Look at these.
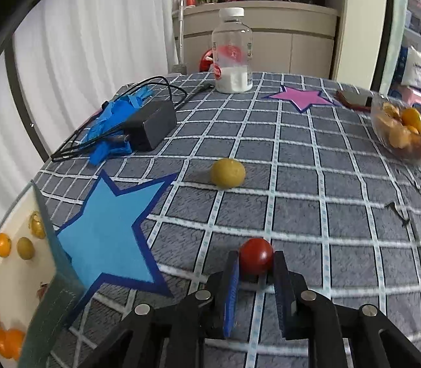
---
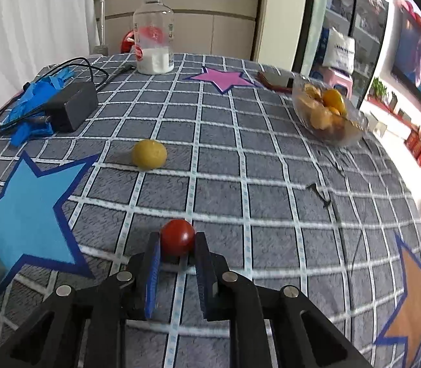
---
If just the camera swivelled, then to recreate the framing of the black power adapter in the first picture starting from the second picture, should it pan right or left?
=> left
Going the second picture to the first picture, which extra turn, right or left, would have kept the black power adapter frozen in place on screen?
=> right
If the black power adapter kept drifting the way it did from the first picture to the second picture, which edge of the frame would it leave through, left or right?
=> left
